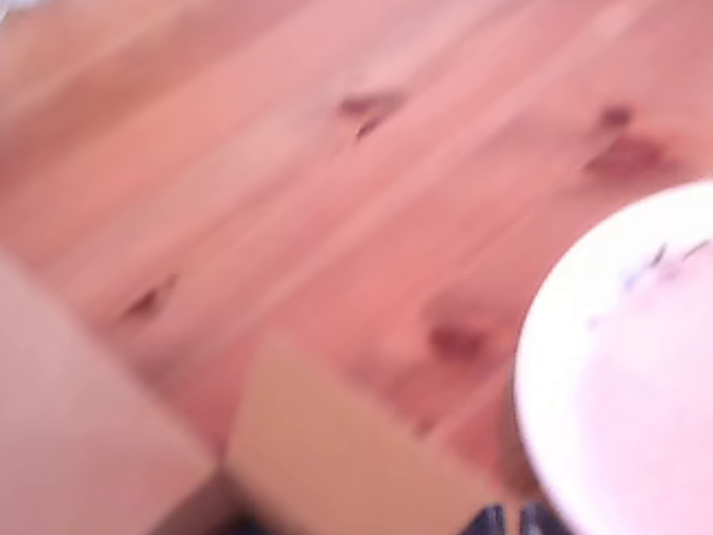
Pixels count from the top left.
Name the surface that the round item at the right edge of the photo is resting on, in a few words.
a wooden surface

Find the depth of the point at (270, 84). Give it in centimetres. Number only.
52.3

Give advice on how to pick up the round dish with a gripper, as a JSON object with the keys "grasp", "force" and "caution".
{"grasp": "pinch the rim from one side", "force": "gentle but firm", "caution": "keep it level and avoid knocking it, as it may be breakable"}

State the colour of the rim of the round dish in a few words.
white

